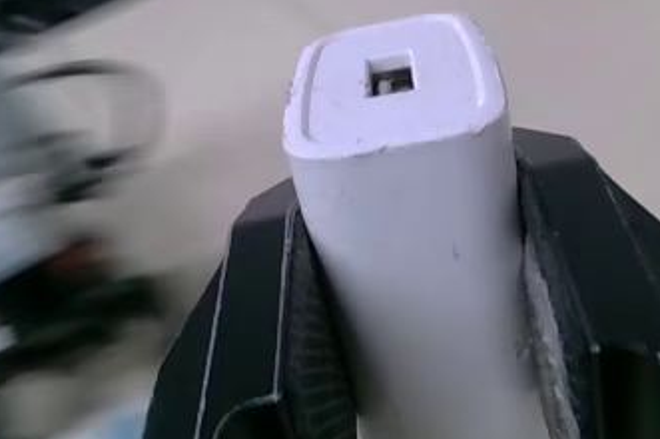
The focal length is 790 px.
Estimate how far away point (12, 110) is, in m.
0.340
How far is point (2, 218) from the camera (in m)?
0.274
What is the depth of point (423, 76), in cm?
8.1
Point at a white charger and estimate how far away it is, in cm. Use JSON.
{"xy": [415, 242], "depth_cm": 7.5}
